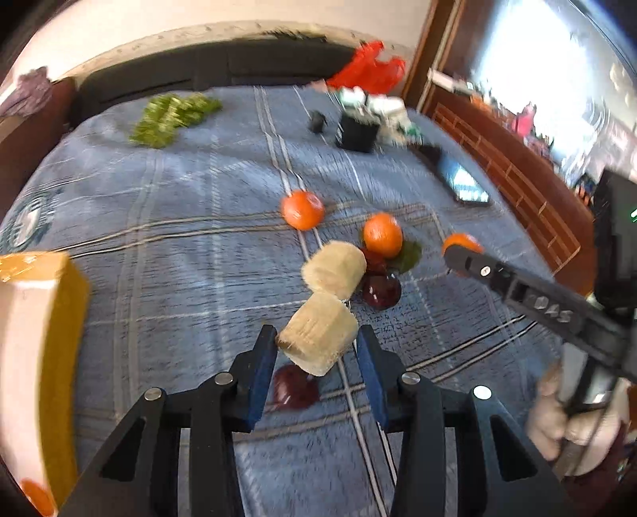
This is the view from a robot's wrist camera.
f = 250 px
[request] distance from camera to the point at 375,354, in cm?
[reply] 9 centimetres
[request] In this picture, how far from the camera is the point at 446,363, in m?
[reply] 0.16 metres
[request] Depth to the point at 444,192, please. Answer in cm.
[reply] 29 centimetres
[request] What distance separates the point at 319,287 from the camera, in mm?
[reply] 166 millimetres
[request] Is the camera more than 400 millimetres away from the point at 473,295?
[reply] no
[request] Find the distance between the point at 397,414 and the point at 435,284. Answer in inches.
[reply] 6 inches
